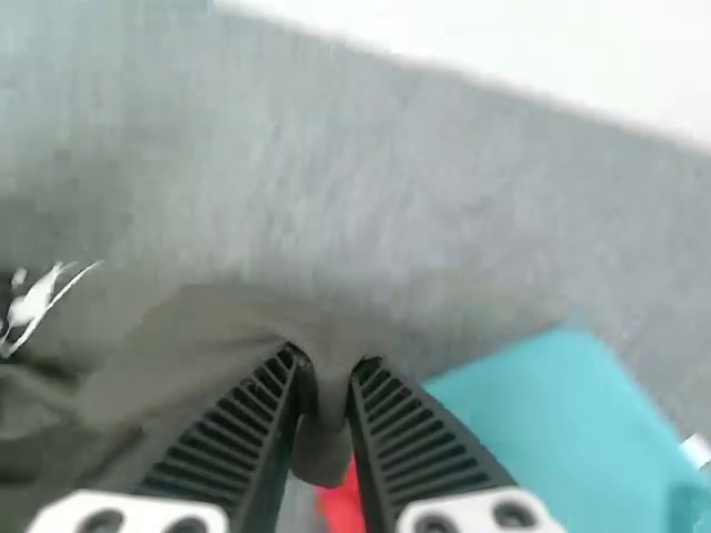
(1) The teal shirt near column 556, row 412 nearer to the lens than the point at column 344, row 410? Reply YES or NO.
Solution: NO
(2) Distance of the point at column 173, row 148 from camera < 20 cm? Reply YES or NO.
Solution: NO
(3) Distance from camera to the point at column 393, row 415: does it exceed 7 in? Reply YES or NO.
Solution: NO
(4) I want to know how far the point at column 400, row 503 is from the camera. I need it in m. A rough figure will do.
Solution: approximately 0.08 m
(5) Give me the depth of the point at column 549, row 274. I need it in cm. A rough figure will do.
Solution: approximately 38 cm
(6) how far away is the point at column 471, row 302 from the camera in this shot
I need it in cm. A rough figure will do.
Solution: approximately 35 cm
